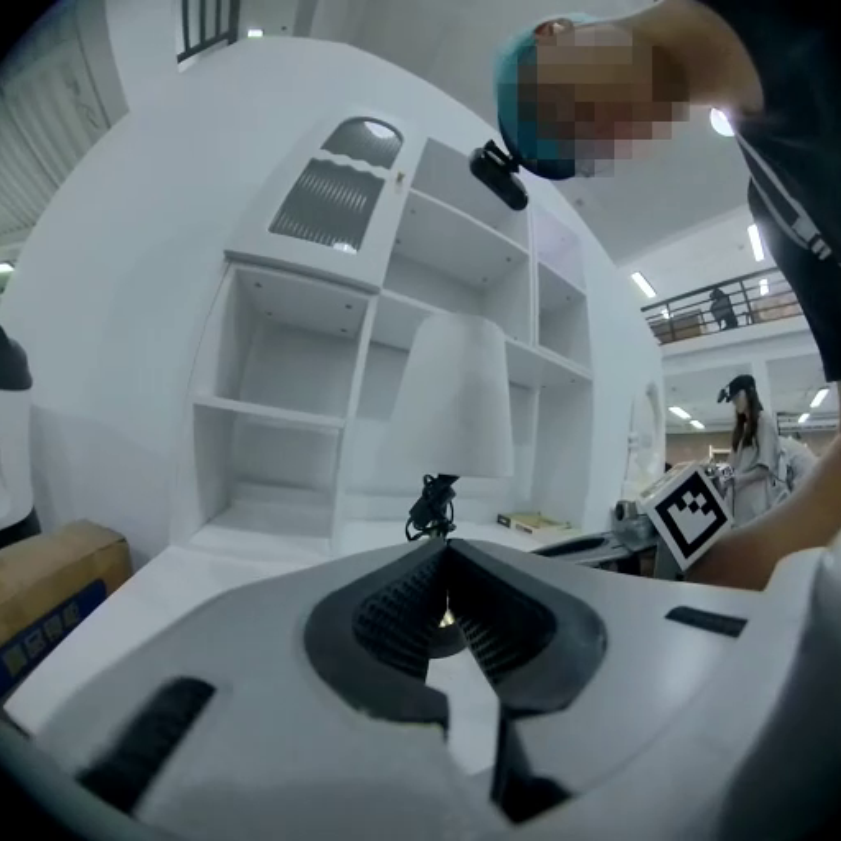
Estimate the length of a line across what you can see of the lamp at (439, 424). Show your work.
Real size ≈ 12.1 cm
Opposite edges: (392, 428), (510, 420)
Apparent size = sqrt((510 - 392)^2 + (428 - 420)^2) = 118 px
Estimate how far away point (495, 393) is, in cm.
24.6
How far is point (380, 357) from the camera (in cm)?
67.0
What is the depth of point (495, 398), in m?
0.24
